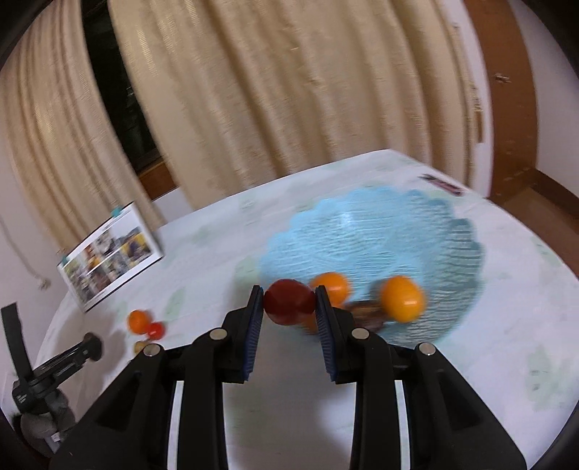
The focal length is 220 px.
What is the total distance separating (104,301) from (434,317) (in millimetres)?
611

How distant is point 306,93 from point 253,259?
0.538m

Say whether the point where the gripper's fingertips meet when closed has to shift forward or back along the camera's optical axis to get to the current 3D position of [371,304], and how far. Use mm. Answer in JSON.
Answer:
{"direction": "forward", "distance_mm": 49}

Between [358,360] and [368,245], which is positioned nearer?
[358,360]

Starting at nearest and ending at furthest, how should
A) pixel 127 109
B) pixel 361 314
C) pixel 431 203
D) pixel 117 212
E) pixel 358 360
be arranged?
pixel 358 360, pixel 361 314, pixel 431 203, pixel 117 212, pixel 127 109

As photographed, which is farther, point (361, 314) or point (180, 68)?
point (180, 68)

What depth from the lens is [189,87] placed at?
19.74 inches

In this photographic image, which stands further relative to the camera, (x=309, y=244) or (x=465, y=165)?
(x=465, y=165)

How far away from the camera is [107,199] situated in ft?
1.917

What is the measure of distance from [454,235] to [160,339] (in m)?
0.379

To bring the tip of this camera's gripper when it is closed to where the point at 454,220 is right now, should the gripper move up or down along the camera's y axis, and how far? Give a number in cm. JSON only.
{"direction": "up", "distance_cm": 5.3}

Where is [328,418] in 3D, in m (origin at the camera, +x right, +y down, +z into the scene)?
(0.032, 0.142, 0.128)

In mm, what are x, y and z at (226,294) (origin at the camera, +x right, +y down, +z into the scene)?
(-81, 77, 285)

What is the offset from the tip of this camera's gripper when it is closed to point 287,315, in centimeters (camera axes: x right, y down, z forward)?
(-0.1, 0.6, -1.4)

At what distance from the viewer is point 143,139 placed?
39.63 inches

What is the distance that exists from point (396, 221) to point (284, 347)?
0.192 m

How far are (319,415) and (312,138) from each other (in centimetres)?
72.1

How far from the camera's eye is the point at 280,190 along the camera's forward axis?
0.482 meters

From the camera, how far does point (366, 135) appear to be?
0.718m

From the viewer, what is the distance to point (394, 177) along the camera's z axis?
0.385 m

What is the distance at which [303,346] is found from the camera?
19.1 centimetres

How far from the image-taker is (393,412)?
40 mm

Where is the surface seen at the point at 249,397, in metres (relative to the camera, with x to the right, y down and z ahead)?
(-0.034, 0.146, 0.161)

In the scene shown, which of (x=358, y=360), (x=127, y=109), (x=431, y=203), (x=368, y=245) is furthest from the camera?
(x=127, y=109)

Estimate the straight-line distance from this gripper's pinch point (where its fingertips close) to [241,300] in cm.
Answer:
15.6

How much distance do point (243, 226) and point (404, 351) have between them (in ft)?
1.226

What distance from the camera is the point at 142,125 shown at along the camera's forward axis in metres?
1.081
